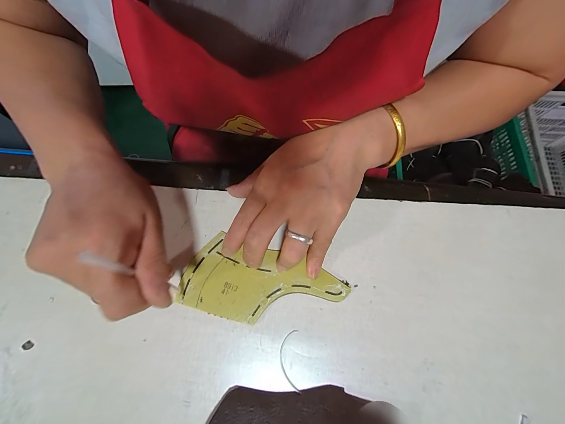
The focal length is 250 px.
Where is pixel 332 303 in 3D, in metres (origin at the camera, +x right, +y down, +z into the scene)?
(0.046, 0.084, 0.227)

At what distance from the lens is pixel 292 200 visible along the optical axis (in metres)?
0.192

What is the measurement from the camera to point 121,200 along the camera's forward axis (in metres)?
0.158

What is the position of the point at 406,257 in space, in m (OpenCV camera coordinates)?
(0.120, 0.044, 0.240)

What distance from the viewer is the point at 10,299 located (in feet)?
0.731

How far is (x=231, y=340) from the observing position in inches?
8.58

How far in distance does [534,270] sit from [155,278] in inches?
13.30

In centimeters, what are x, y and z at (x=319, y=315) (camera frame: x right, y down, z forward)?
(3.3, 9.4, 22.5)

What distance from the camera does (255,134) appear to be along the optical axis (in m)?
0.224

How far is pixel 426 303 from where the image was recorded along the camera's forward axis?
22.9 centimetres

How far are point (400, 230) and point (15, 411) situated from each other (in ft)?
1.198

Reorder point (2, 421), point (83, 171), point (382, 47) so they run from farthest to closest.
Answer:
1. point (2, 421)
2. point (83, 171)
3. point (382, 47)

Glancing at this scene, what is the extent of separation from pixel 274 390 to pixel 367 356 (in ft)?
0.278

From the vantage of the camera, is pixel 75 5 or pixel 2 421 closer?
pixel 75 5

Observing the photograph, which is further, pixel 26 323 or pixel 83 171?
pixel 26 323

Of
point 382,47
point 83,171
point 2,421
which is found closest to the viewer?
point 382,47

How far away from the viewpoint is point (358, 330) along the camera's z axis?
22.3 cm

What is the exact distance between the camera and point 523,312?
0.230 metres

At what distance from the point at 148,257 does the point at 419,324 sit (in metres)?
0.231

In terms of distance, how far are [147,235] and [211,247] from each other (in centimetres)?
7.9

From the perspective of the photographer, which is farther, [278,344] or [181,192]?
[181,192]

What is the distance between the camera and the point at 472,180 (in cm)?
80.6

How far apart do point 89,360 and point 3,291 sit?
0.342 feet
